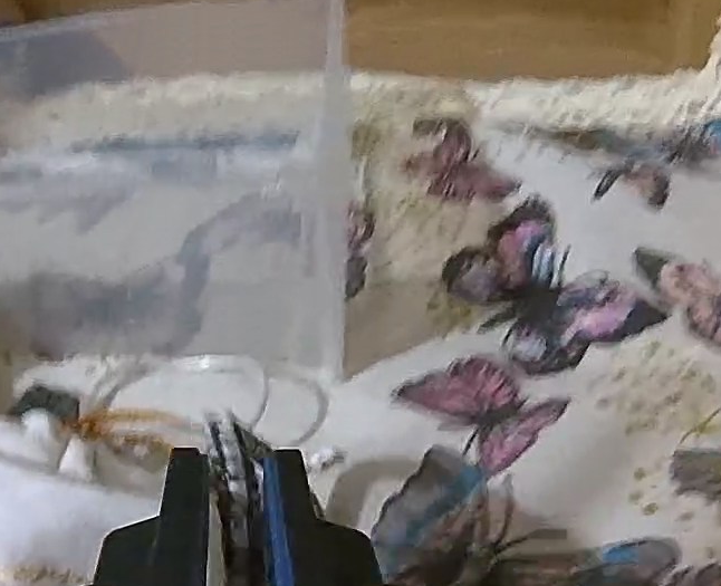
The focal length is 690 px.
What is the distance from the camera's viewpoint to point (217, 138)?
0.339 meters

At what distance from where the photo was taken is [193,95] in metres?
0.370

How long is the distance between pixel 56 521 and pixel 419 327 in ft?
0.459

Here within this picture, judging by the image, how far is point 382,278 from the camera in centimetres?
25.3

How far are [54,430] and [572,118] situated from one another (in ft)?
0.944

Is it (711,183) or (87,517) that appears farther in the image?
(711,183)

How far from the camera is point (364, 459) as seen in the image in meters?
0.193

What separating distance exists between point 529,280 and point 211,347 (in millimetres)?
117

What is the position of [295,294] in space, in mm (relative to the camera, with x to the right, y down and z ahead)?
(-19, 0, 200)

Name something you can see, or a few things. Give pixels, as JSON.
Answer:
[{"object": "clear bin", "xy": [135, 191]}]

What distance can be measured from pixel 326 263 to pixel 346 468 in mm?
57

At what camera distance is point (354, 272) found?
0.256m

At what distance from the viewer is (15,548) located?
0.122 metres

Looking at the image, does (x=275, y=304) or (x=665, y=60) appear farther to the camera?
(x=665, y=60)

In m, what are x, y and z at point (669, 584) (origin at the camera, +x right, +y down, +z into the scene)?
(0.080, 0.070, 0.148)

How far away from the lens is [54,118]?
1.181ft

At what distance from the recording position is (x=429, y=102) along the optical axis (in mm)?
352

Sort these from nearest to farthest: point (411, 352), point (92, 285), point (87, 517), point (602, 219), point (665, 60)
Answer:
1. point (87, 517)
2. point (92, 285)
3. point (411, 352)
4. point (602, 219)
5. point (665, 60)
